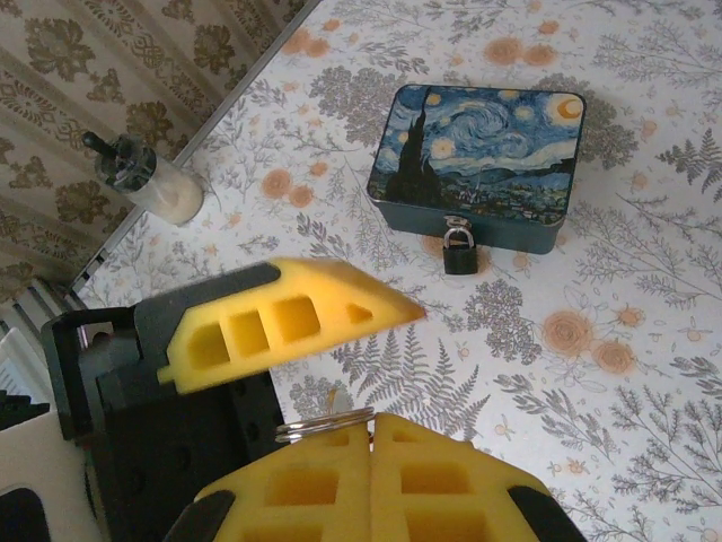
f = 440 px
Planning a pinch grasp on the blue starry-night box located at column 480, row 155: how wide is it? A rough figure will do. 7 in
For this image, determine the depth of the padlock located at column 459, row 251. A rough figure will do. 16 in
